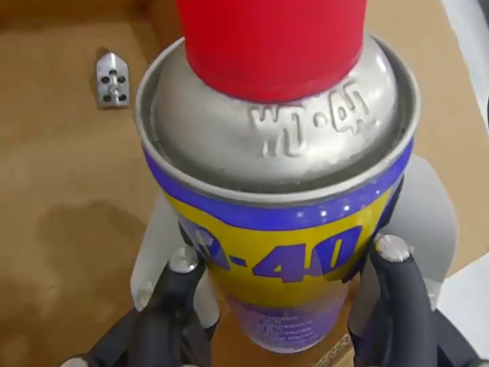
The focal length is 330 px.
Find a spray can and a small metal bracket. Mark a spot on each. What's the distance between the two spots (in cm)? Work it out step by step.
Spray can: pixel (275, 122), depth ≈ 6.0 cm
Small metal bracket: pixel (111, 71), depth ≈ 26.1 cm
Offset across the image ≈ 16.1 cm
Depth offset = 26.1 - 6.0 = 20.1 cm
Total distance = sqrt(offset across the image^2 + depth offset^2) = sqrt(16.1^2 + 20.1^2) = 25.8 cm
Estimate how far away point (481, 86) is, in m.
2.274
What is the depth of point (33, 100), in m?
0.239
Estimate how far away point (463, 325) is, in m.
1.626
